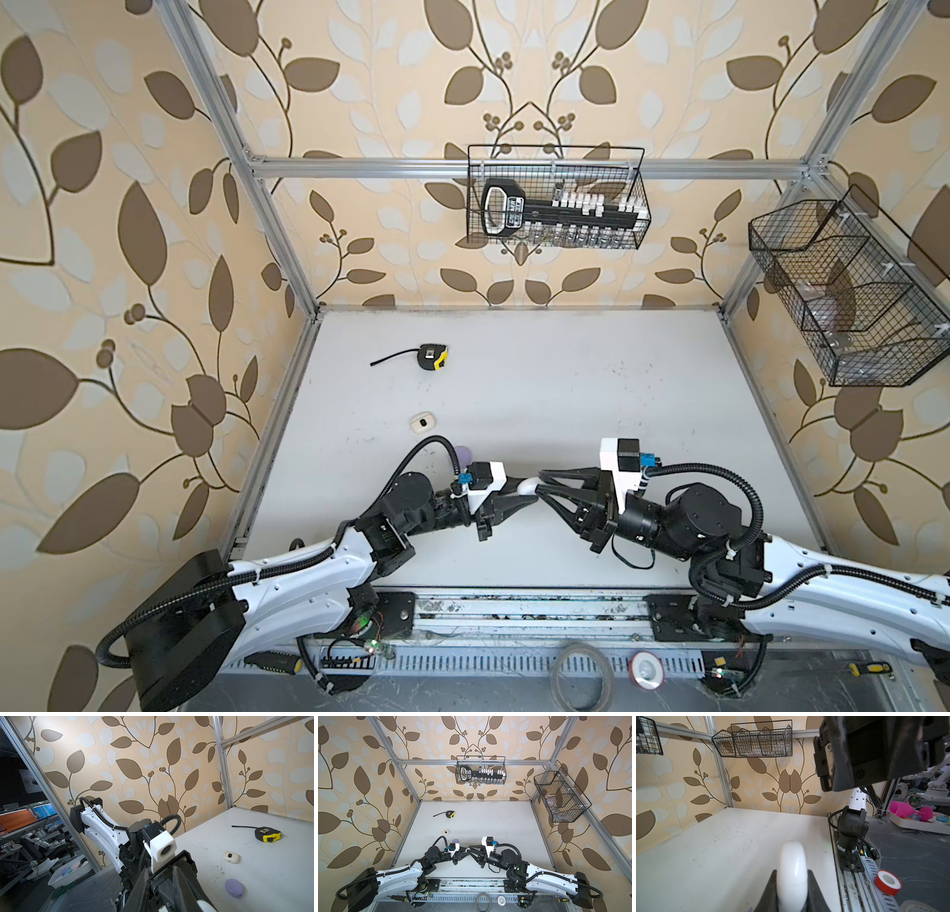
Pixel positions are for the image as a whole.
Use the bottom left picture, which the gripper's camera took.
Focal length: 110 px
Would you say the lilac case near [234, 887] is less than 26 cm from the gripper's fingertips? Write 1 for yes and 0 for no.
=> 0
